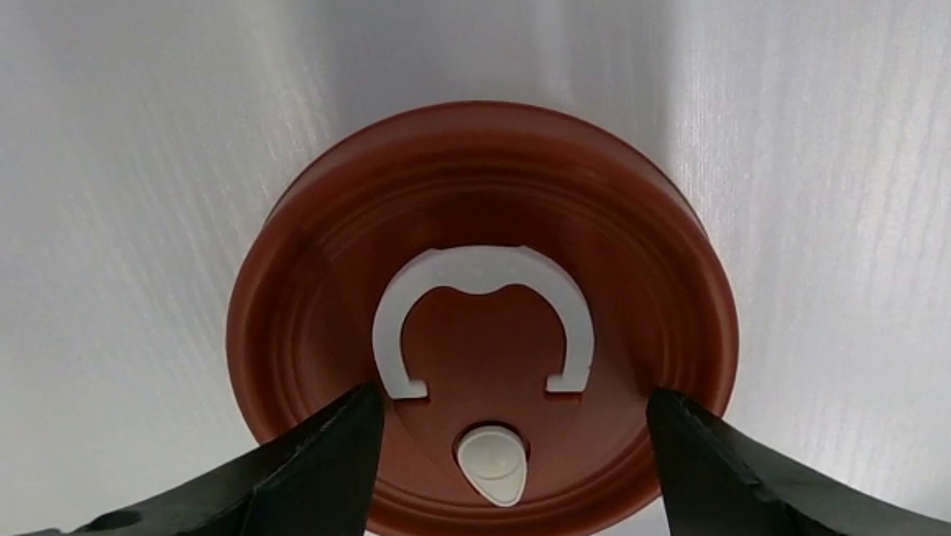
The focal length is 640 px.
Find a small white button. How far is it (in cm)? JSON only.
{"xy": [490, 454], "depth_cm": 15.1}
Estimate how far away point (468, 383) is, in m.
0.143
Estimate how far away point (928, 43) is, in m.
0.124
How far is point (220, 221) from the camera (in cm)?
13.7
